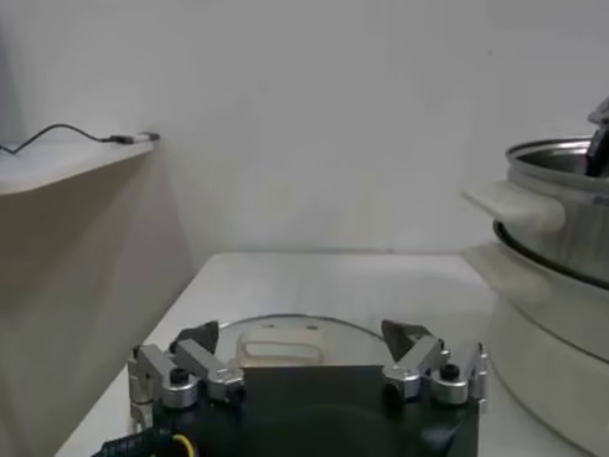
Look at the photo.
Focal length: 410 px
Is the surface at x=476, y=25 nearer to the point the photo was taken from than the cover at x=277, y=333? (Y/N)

N

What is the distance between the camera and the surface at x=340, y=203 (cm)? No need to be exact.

Approx. 72 cm

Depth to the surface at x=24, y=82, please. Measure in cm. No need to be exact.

Approx. 72 cm

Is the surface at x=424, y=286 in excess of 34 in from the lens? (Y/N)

N

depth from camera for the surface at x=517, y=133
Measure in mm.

Approx. 663 mm

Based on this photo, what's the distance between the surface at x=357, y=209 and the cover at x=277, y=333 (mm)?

Approx. 386 mm

